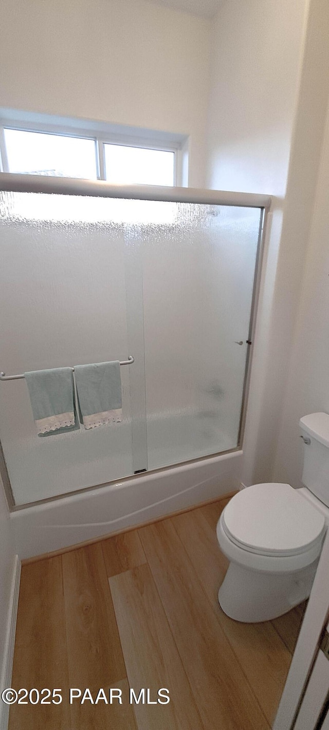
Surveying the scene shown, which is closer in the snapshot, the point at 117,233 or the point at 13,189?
the point at 13,189

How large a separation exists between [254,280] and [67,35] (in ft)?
4.56

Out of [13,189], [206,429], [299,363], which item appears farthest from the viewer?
[206,429]

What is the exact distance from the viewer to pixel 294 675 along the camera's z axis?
72 cm

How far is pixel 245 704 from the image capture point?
1042 mm

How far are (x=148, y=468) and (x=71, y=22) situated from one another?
6.95 feet

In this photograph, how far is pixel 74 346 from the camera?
58.0 inches

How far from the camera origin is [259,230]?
1506 mm

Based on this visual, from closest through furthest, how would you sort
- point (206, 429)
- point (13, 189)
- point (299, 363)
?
1. point (13, 189)
2. point (299, 363)
3. point (206, 429)

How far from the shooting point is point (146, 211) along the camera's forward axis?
54.1 inches

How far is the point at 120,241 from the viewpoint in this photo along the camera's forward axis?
4.52 feet

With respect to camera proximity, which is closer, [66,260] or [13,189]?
[13,189]

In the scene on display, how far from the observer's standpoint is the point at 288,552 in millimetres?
1089

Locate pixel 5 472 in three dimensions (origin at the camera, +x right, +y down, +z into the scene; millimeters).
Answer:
(-674, 456, 1371)

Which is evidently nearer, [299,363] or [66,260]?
[66,260]

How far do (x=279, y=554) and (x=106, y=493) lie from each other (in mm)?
823

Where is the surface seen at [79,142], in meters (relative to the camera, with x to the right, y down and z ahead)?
(-0.47, -1.23, 1.79)

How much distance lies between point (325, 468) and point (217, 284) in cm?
102

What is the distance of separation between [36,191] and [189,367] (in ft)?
3.61

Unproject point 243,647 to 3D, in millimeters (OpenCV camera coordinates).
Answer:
(291, 1040, 1188)

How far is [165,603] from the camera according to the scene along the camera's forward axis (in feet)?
4.35

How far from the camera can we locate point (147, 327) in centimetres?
161

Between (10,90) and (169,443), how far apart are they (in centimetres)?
184
